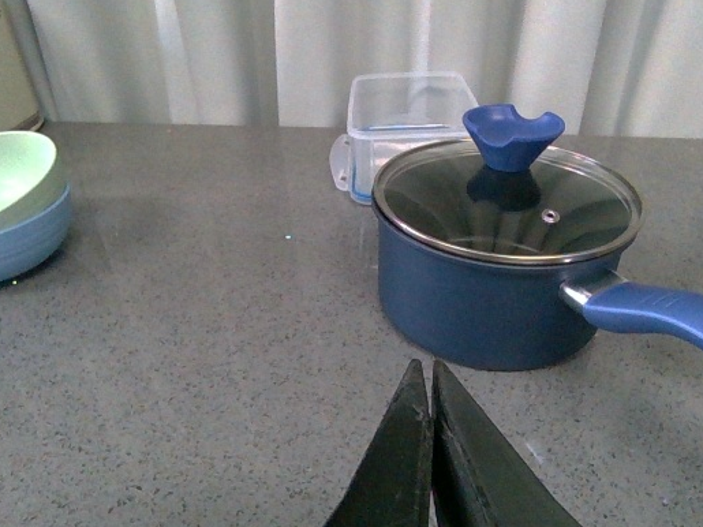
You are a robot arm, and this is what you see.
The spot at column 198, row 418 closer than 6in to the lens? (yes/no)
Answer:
no
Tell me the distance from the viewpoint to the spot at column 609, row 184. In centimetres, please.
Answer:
around 35.6cm
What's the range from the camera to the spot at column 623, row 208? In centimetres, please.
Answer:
around 33.3cm
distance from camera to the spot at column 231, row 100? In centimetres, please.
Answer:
around 72.1cm
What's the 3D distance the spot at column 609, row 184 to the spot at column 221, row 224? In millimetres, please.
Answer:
around 330mm
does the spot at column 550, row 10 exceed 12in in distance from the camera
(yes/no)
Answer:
yes
